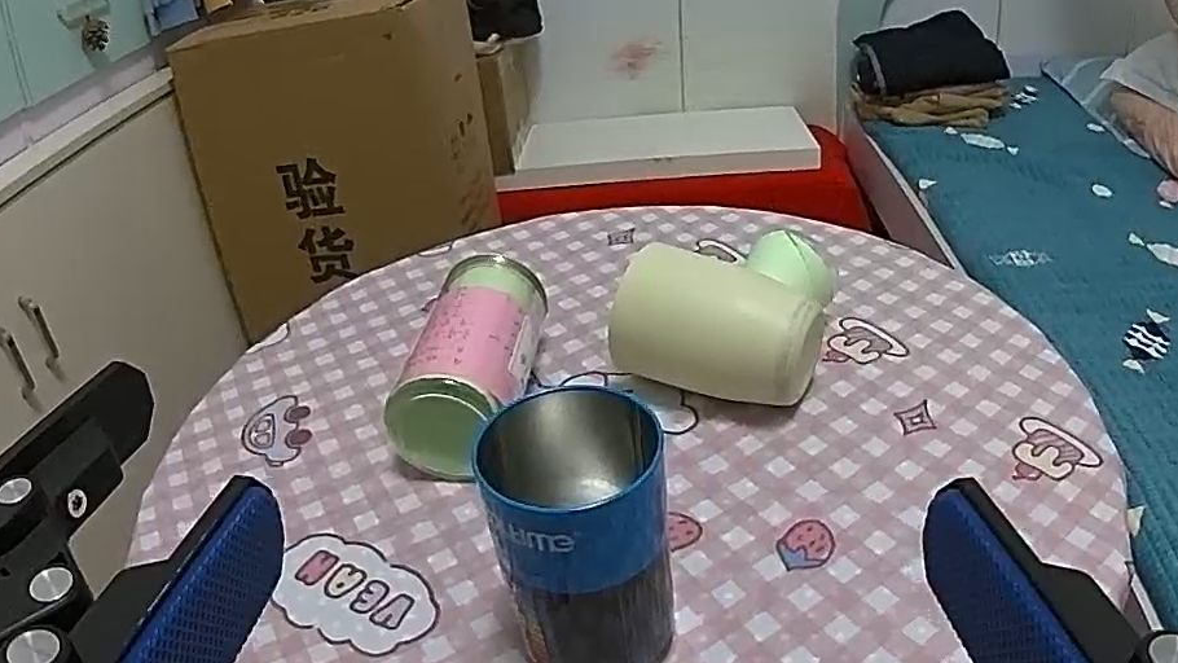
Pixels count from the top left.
<question>In standard image pixel coordinates, would the check x(the round worktop @ (922, 456)) > x(the cream cup @ (719, 329)) pass? Format: JSON</question>
<answer>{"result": "yes"}</answer>
<question>With pixel x growing to the right, is the x of the cream cup @ (719, 329) minus the x of the round worktop @ (922, 456) positive or negative? Format: JSON</question>
<answer>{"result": "negative"}</answer>
<question>Subtracting the camera distance of the blue cup @ (583, 540) from that of the cream cup @ (719, 329), is the result positive or negative? Format: JSON</question>
<answer>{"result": "positive"}</answer>
<question>With columns numbered from the left edge, is the column shift that would bring the cardboard box @ (337, 144) to the centre positive or negative? Format: JSON</question>
<answer>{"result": "positive"}</answer>
